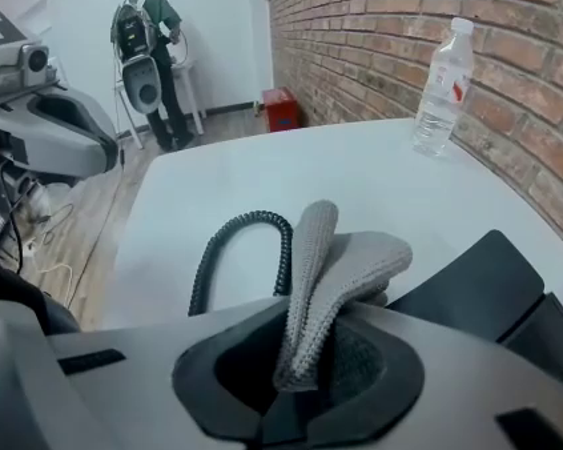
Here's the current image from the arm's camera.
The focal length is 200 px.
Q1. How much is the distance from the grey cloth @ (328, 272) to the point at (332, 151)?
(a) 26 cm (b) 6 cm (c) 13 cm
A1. (a)

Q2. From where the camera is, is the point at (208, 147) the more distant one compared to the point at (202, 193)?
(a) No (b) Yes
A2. (b)

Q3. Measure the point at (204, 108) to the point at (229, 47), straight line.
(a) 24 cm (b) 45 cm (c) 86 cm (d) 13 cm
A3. (c)

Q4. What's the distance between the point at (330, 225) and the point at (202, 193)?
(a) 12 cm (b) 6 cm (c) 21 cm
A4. (c)

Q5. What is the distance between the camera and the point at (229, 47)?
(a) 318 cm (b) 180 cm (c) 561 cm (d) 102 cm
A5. (b)

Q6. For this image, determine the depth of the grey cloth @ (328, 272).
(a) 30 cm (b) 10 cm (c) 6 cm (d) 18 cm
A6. (b)

